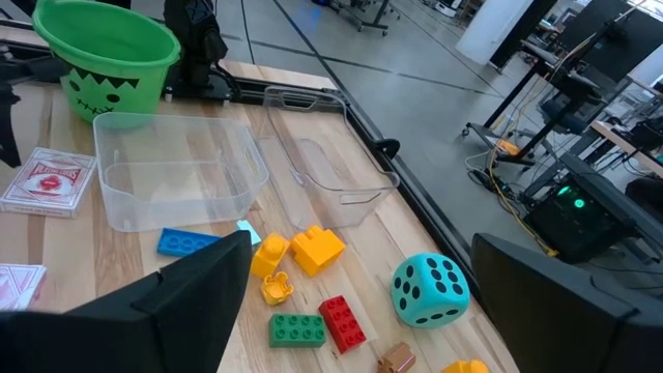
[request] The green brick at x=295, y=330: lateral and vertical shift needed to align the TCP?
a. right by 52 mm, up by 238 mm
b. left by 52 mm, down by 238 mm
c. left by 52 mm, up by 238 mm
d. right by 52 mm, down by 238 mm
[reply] b. left by 52 mm, down by 238 mm
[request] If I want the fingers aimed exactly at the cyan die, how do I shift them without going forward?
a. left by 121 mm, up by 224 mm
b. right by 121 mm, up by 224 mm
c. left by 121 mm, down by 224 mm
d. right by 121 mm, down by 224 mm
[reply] d. right by 121 mm, down by 224 mm
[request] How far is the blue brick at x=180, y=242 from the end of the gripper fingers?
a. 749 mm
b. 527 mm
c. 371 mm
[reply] c. 371 mm
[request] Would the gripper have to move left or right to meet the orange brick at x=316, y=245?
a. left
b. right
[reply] a. left
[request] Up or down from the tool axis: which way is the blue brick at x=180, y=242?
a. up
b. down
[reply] b. down
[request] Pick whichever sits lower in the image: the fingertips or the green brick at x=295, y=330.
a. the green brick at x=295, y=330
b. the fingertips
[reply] a. the green brick at x=295, y=330
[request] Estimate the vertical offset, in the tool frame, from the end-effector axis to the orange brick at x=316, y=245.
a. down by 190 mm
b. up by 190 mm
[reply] a. down by 190 mm
